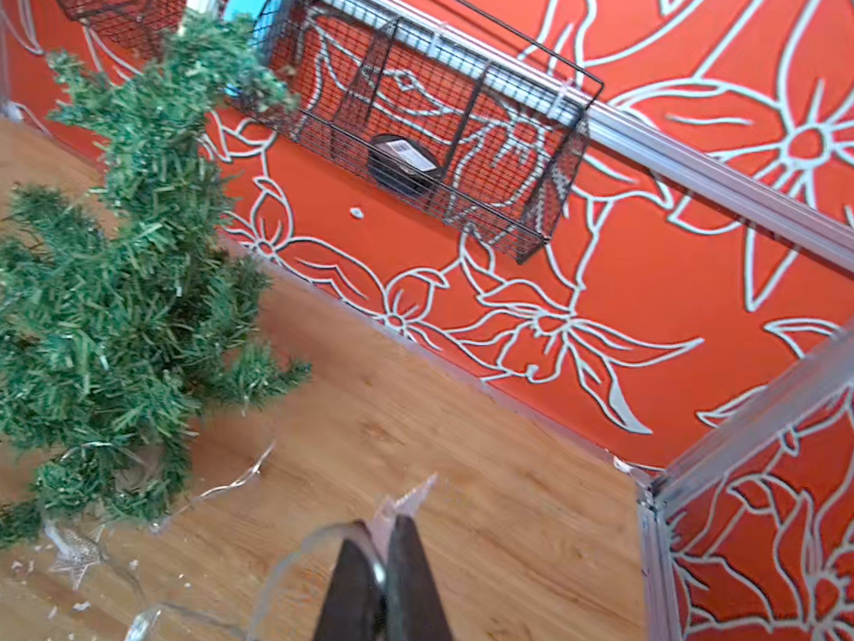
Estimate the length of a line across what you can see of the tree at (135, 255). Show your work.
True size ≈ 28.8 cm
Edge pixels: (123, 518), (144, 70)
Apparent size = √((144 − 123)² + (518 − 70)²) = 448 px
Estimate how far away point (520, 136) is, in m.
0.610
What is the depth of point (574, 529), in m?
0.635
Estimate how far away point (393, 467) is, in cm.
60.7
